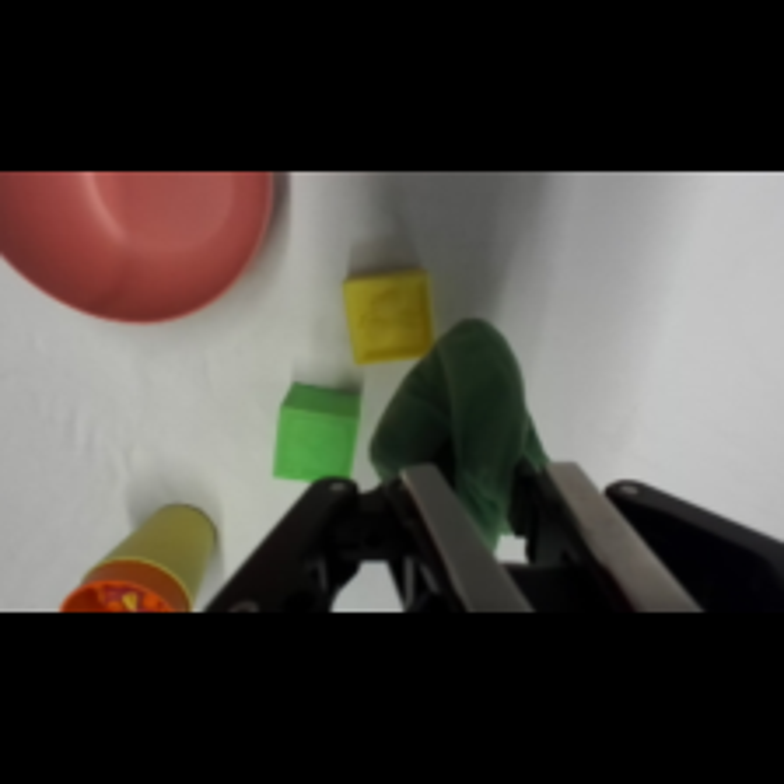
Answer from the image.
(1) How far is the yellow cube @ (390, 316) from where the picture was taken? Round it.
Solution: 11 inches
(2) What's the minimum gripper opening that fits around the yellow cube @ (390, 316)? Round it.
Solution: 2 inches
